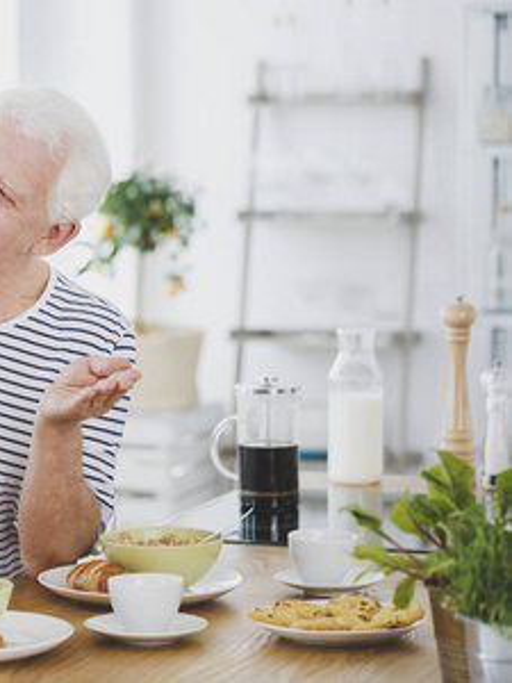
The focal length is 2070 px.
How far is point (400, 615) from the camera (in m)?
2.446
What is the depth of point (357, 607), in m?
2.489
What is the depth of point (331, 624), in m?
2.443
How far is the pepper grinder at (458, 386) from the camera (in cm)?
363.5
